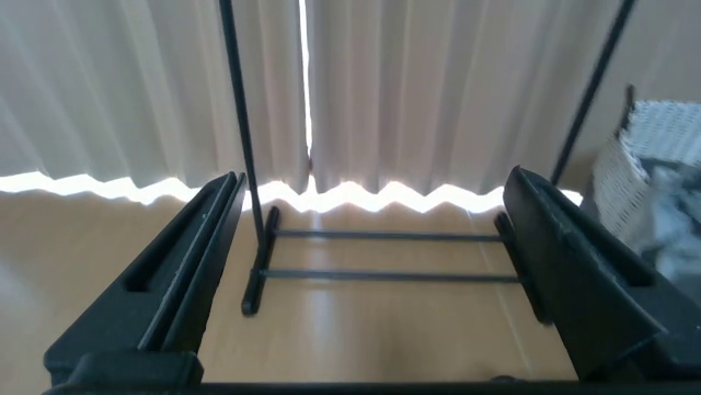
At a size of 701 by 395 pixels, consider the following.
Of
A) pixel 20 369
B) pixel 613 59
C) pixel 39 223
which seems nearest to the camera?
pixel 20 369

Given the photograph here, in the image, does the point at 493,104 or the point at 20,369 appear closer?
the point at 20,369

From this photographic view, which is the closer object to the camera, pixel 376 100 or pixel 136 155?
pixel 376 100

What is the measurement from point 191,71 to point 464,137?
848mm

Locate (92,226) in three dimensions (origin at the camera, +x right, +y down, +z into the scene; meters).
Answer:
(-0.825, 0.098, 1.149)

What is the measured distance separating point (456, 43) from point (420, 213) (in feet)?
1.748

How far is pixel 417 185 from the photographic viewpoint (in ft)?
4.011

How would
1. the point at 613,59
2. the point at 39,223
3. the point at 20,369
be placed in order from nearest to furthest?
the point at 20,369 < the point at 613,59 < the point at 39,223

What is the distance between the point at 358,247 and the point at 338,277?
129 mm

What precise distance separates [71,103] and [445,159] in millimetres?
1192

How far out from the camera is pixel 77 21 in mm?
950

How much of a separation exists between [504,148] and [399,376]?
0.760 meters

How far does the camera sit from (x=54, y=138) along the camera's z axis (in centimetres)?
119.7

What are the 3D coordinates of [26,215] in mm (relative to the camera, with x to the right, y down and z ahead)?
(-1072, 65, 1186)

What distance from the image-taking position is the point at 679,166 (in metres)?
0.900

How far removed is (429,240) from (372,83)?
496 millimetres

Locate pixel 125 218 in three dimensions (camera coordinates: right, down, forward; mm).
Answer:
(-735, 74, 1177)

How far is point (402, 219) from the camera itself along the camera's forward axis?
1184mm

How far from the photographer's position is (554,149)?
1134mm

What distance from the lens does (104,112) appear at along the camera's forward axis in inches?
43.59

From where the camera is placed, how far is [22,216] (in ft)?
3.876

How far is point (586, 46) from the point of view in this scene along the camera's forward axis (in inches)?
37.53

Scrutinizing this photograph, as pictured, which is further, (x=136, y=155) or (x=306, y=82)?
(x=136, y=155)
